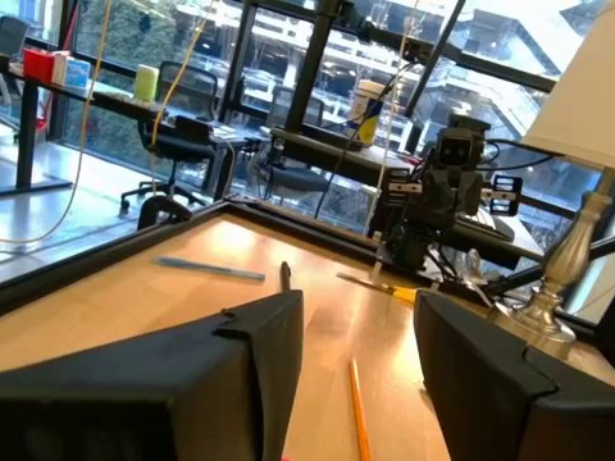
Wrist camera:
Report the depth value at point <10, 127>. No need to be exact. 359 cm
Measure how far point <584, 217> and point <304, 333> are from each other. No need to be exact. 45 cm
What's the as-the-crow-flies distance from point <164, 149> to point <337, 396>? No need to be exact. 216 cm
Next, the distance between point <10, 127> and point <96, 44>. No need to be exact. 104 cm
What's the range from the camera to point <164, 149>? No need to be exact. 230 cm
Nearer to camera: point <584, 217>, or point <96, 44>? Point <584, 217>
